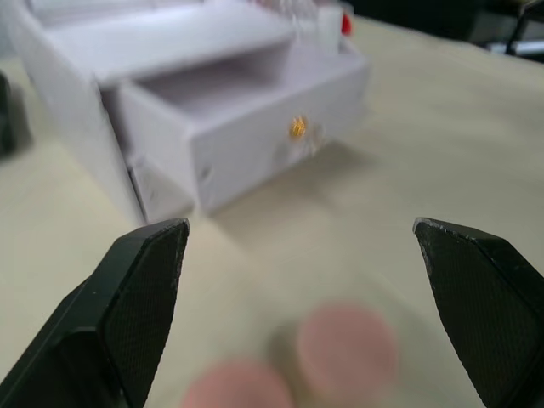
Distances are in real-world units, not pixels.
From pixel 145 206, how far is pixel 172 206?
0.024 m

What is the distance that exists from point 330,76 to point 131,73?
125 millimetres

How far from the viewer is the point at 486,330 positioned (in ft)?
0.225

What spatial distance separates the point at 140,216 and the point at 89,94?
0.094 meters

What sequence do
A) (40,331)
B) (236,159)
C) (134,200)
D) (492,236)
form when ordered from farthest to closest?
(134,200) > (236,159) > (492,236) > (40,331)

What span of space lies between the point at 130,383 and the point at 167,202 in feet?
0.686

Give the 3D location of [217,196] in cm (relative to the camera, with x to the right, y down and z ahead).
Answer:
(-3.1, -0.3, 18.6)

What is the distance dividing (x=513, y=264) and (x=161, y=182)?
8.89 inches

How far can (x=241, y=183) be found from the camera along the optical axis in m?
0.193

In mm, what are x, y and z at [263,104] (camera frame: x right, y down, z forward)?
(-5, -52, 178)

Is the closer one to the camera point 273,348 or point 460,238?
point 460,238

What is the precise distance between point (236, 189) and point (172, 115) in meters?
0.054

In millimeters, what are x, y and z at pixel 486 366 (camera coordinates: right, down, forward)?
(45, 35, 68)

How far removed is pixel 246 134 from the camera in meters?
0.178

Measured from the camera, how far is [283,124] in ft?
0.641

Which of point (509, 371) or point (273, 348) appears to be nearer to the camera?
point (509, 371)

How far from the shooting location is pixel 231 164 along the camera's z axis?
0.593 feet

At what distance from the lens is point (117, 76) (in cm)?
20.1

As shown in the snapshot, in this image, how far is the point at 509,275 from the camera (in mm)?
65

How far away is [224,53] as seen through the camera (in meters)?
0.242

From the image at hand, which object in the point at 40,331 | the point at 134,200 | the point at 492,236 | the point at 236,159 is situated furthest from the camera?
the point at 134,200

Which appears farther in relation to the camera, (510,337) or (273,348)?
(273,348)

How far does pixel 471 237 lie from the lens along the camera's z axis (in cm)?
7.7
